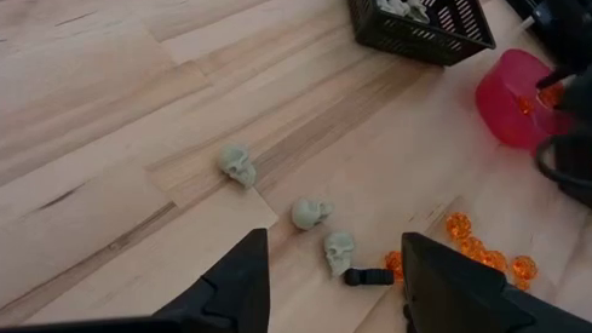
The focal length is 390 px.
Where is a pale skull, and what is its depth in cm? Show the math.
Position in the image: (338, 242)
Opposite edges: (339, 233), (339, 275)
Size in the image = 275 - 233 = 42 px
True size: about 2.9 cm
Depth = focal length * true size / size in the image = 390 * 2.9 / 42 = 26.9 cm
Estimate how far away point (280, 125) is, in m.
0.314
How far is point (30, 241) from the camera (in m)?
0.211
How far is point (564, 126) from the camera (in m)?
0.453
